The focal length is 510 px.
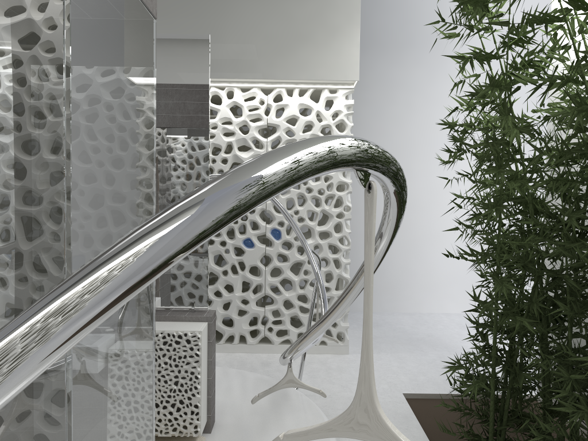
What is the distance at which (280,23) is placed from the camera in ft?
17.9

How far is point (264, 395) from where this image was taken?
2705mm

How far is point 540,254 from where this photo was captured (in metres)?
3.20

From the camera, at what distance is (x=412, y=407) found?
4643 mm

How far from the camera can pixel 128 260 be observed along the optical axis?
53 cm

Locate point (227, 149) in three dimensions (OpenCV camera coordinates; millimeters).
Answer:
(-917, -980, 7037)

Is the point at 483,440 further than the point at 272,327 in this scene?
No

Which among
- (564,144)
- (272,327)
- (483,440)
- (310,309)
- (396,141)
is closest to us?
(564,144)

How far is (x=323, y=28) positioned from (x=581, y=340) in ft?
12.7

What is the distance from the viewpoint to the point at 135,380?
6.01ft

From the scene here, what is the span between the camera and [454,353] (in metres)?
6.13

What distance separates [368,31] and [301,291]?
4.49m

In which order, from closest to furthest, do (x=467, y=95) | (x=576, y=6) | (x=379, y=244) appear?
(x=379, y=244) < (x=576, y=6) < (x=467, y=95)

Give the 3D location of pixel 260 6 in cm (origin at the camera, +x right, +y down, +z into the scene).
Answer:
(-36, -228, 544)

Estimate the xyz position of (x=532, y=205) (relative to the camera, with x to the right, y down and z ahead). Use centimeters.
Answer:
(155, -10, 331)

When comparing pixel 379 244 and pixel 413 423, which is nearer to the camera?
pixel 379 244

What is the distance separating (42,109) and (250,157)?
15.3 feet

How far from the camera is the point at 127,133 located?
170cm

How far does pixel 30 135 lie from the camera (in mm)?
1265

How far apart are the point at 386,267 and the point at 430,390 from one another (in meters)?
3.44

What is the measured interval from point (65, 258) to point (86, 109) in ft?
1.31

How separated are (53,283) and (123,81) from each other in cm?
71

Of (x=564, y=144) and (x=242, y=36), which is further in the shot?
(x=242, y=36)
